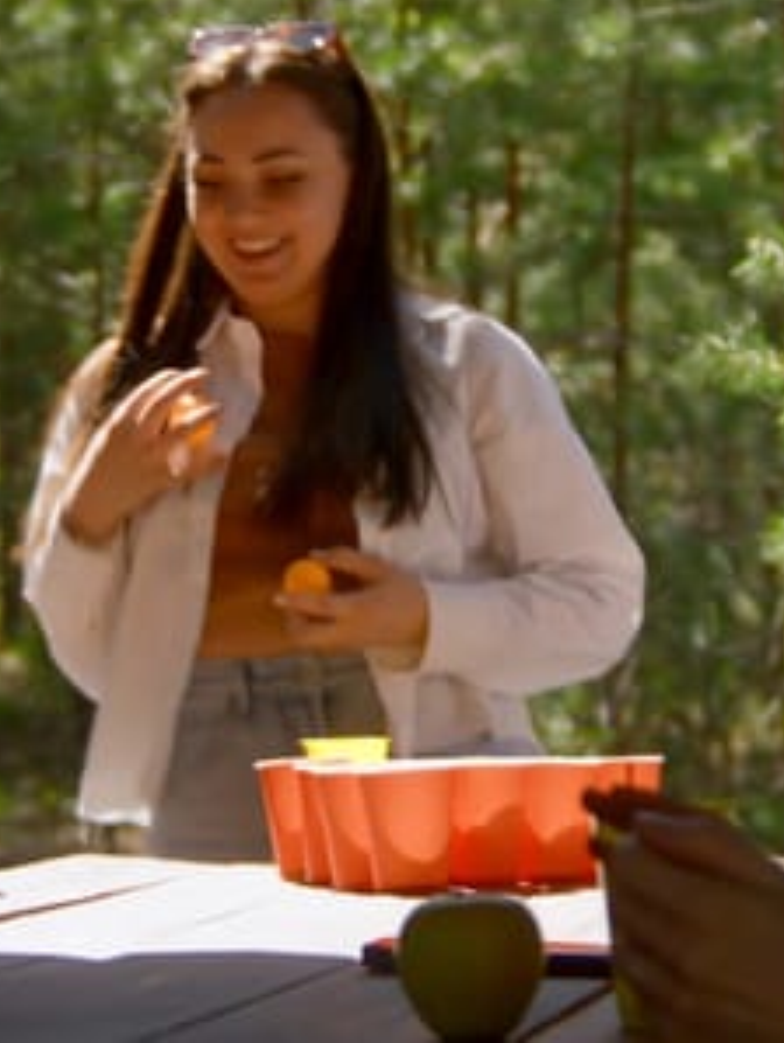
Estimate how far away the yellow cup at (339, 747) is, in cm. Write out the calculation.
Opposite edges: (301, 751), (391, 748)
Physical size ~ 8.4 cm
Size in the image = sqrt((391 - 301)**2 + (751 - 748)**2) = 90 px
Focal length ~ 3360 px
Distance from the camera = focal length * physical size / size in the image = 3360 * 8.4 / 90 = 313.6 cm
